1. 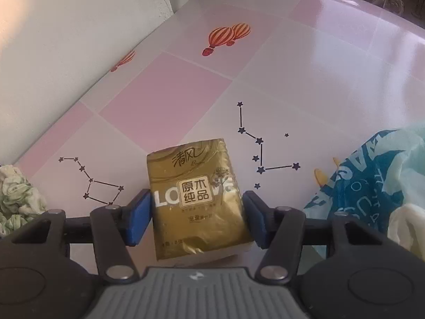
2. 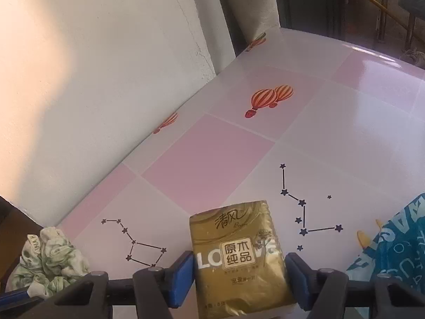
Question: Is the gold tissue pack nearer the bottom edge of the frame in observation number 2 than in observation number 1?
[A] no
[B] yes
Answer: B

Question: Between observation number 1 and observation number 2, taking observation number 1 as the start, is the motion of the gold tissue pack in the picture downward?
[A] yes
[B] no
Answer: A

